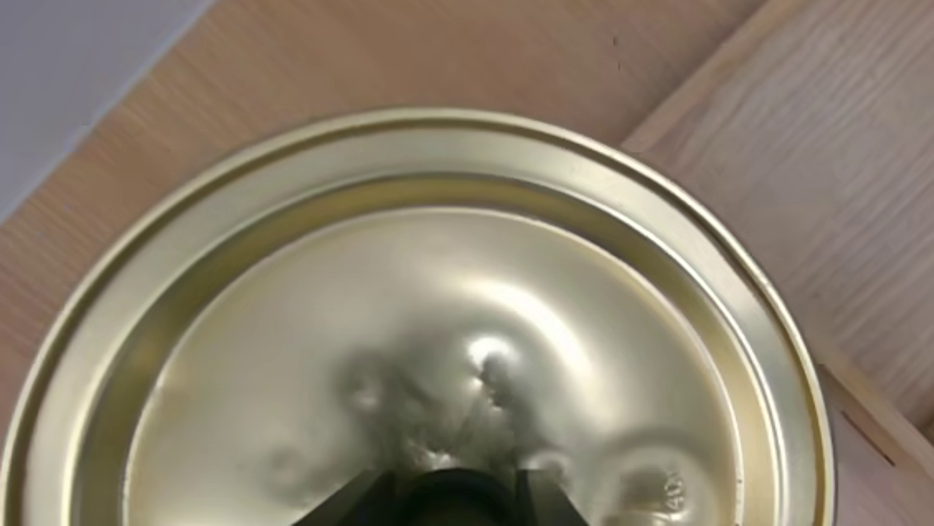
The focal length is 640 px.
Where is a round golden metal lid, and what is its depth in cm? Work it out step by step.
Pixel: (412, 288)
Edge pixels: (33, 373), (817, 383)
Apparent size = √((817 − 33)² + (383 − 373)²) = 784 px
Real size ≈ 14.5 cm
Depth = focal length × real size / apparent size = 640 × 14.5 / 784 = 11.8 cm
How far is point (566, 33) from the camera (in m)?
0.24
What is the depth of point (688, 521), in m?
0.13
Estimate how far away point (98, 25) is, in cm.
23.9
